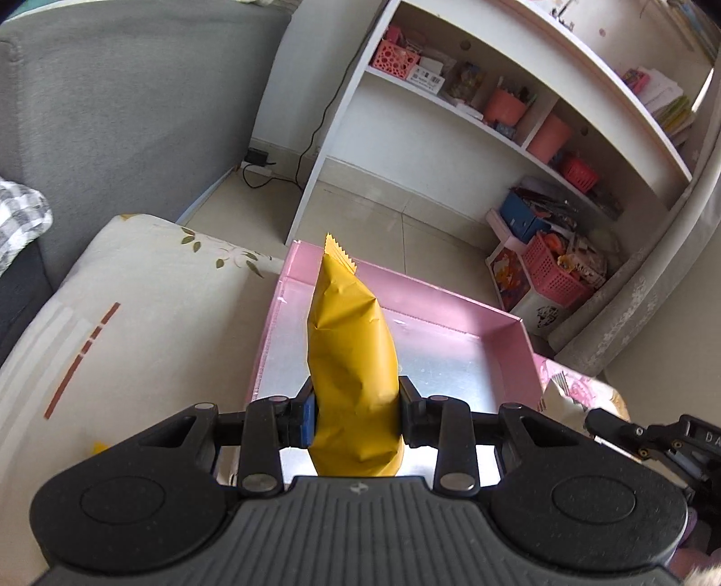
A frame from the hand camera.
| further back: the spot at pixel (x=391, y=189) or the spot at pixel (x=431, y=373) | the spot at pixel (x=391, y=189) |
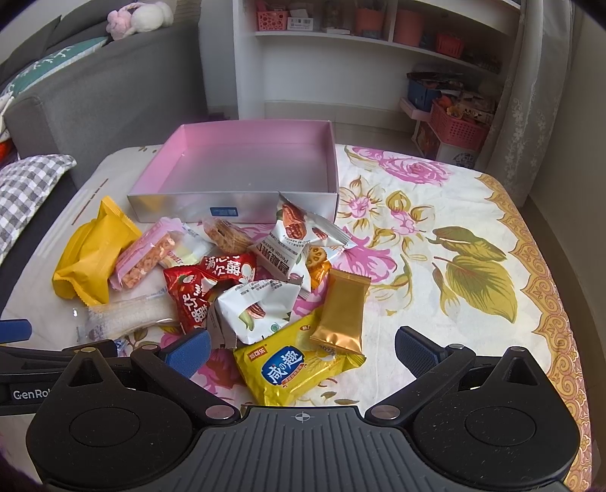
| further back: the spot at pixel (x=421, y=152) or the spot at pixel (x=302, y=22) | the spot at pixel (x=421, y=152) |
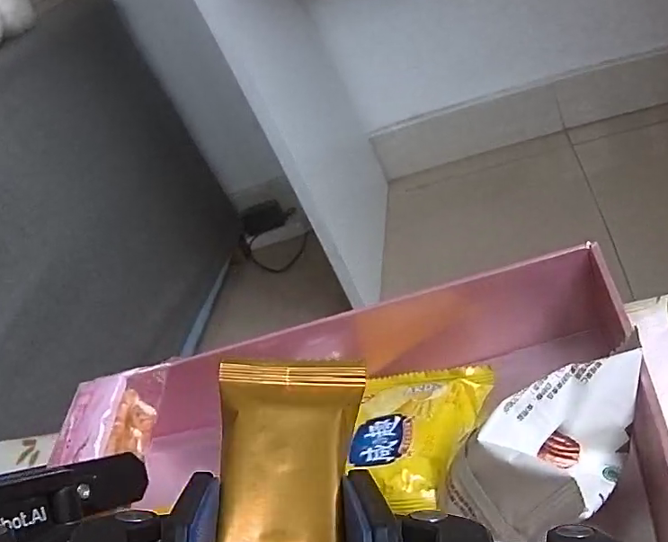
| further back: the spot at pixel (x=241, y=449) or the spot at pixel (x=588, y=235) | the spot at pixel (x=588, y=235) |
